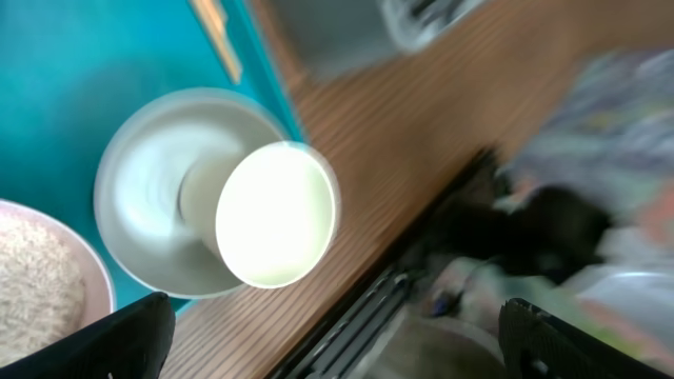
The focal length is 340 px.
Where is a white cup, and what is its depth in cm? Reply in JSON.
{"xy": [258, 201], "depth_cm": 17.6}
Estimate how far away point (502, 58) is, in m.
0.491
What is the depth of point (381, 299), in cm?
35.7
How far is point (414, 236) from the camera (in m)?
0.382
